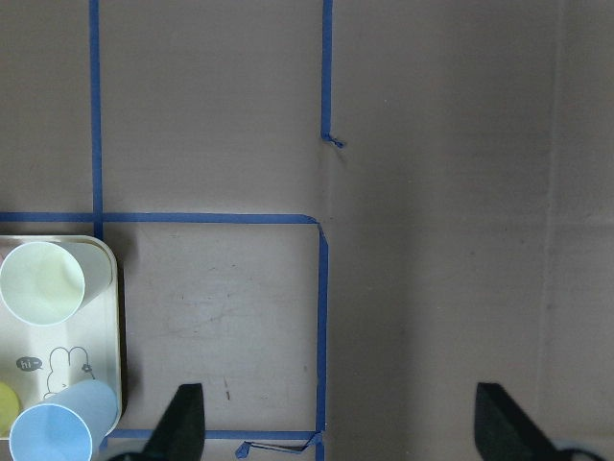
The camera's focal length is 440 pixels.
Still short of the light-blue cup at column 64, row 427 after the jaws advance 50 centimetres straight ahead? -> nope
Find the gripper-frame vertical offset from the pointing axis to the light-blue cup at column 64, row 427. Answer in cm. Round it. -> down by 18 centimetres
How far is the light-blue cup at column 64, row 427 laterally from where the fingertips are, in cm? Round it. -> left by 27 centimetres
